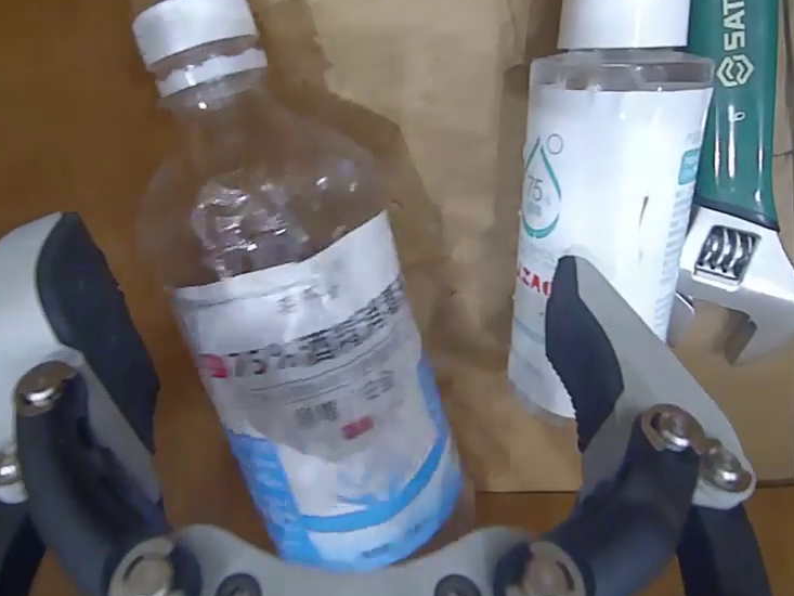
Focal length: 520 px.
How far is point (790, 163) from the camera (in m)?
0.131
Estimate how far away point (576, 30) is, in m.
0.114
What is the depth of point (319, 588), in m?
0.057
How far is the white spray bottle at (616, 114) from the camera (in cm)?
11.0
